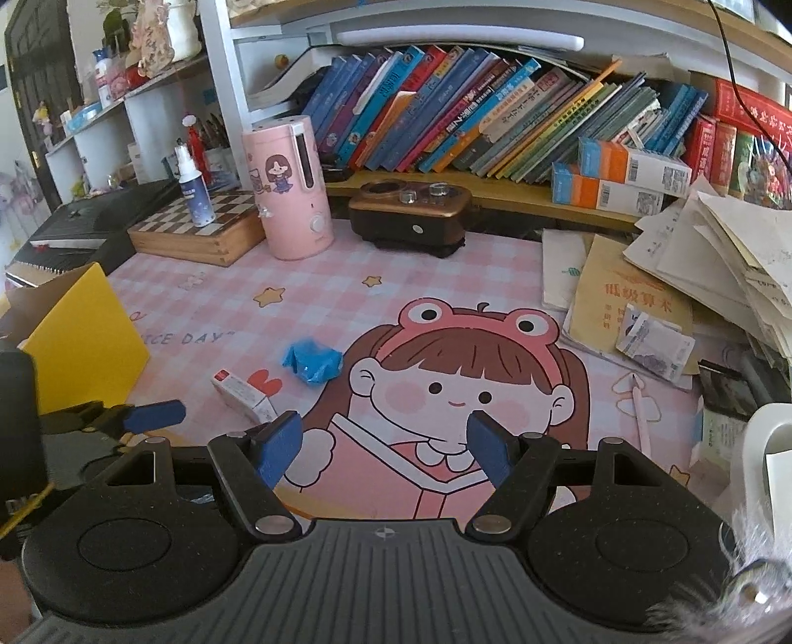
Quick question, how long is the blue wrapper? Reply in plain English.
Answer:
Roughly 44 millimetres at its longest.
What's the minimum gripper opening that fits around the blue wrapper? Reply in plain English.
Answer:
Probably around 31 millimetres.
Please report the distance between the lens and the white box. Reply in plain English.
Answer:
Close to 238 millimetres.
